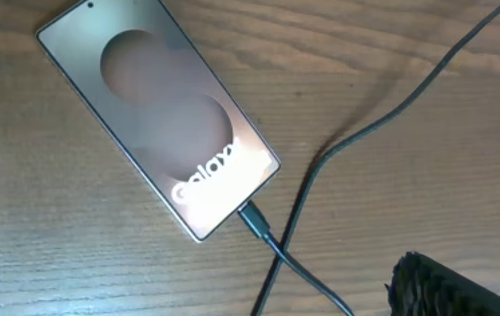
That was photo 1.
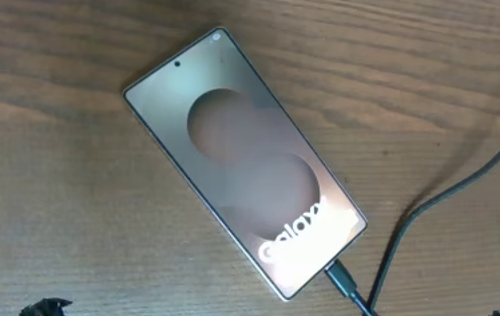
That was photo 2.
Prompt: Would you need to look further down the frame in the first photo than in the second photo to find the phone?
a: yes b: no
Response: b

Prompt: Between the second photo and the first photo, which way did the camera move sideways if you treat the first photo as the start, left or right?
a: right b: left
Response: b

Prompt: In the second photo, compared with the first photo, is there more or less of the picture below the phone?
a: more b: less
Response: b

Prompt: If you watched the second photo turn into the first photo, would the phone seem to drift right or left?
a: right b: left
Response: b

